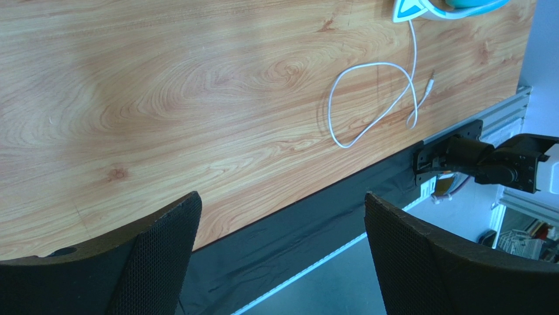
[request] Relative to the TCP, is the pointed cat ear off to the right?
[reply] Yep.
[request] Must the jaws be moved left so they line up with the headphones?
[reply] Nope.
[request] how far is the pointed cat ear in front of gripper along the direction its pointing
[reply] 26.9 cm.
